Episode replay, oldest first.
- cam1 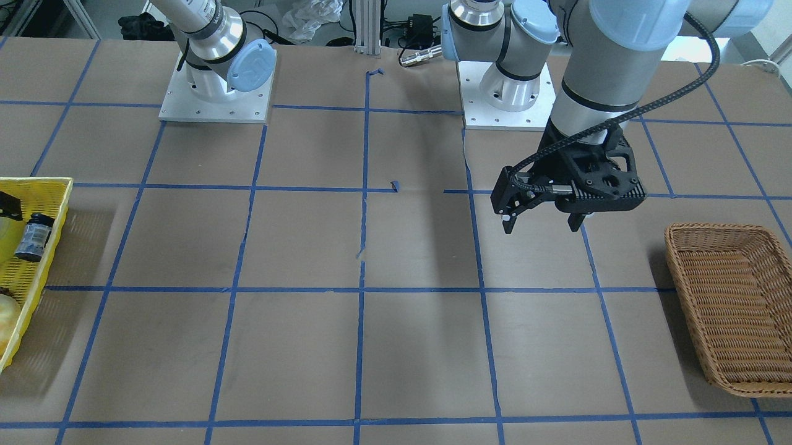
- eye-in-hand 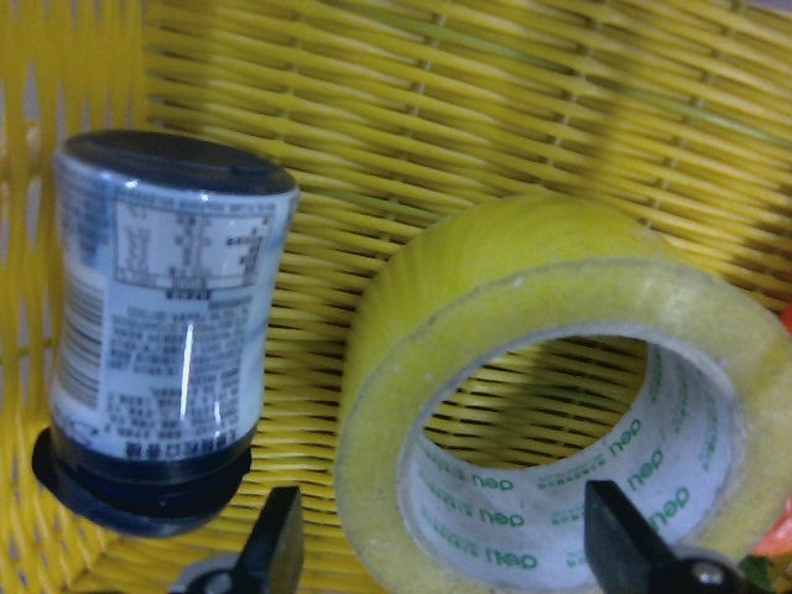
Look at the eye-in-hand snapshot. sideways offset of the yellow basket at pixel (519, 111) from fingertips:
0.019 meters to the right.
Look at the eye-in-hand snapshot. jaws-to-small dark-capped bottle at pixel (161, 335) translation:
0.061 meters to the left, then 0.055 meters up, then 0.038 meters back.
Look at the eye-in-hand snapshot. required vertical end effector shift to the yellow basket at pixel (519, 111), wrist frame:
0.108 meters up.
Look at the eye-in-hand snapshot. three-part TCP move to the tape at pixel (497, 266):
0.009 meters to the right, then 0.069 meters up, then 0.034 meters back.
